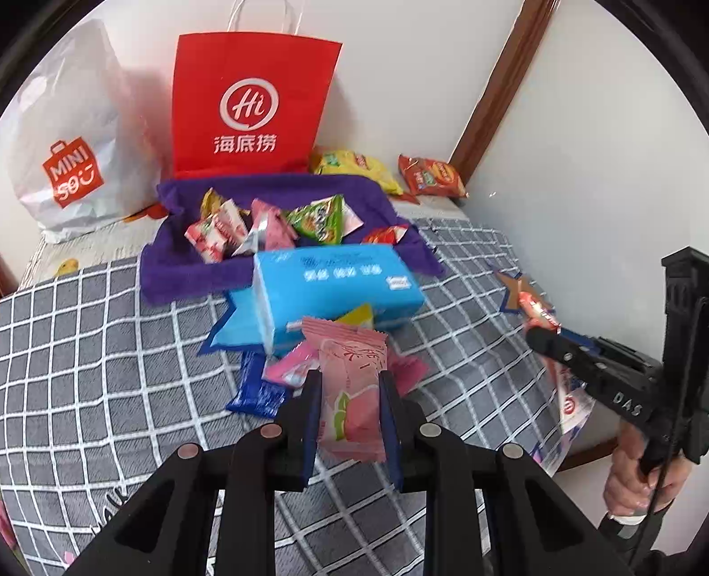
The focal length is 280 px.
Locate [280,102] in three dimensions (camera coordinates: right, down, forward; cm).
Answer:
(-10.4, -27.3, 32.5)

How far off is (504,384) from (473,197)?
58.6 centimetres

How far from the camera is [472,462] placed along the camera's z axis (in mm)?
61

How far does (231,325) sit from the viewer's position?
25.0 centimetres

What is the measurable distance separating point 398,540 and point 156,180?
0.539 m

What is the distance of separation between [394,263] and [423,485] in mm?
247

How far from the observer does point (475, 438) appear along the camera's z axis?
9.32 inches

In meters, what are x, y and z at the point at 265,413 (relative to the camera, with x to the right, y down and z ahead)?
(-0.071, 0.100, 0.196)

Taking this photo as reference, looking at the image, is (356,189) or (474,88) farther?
(474,88)

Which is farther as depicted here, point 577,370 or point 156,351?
point 156,351

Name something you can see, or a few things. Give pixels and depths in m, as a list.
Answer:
- red paper bag (253, 101): 0.307 m
- pink peach packet (354, 379): 0.113 m
- purple cloth (273, 191): 0.417 m
- blue tissue pack (340, 285): 0.247 m

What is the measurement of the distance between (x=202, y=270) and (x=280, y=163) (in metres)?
0.248

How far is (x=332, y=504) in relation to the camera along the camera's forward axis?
0.539 feet

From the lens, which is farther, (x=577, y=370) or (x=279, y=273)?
(x=279, y=273)

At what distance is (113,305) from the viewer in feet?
0.690

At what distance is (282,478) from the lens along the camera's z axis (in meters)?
0.057

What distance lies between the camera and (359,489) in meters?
0.177

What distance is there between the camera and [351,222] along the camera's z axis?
39.8 centimetres
